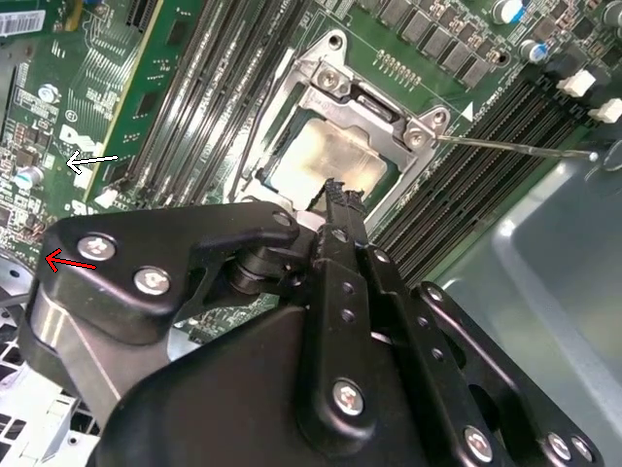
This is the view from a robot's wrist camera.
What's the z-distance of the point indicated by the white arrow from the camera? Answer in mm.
183mm.
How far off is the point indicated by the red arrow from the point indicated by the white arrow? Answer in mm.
141mm.
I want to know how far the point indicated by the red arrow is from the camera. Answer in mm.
66mm.
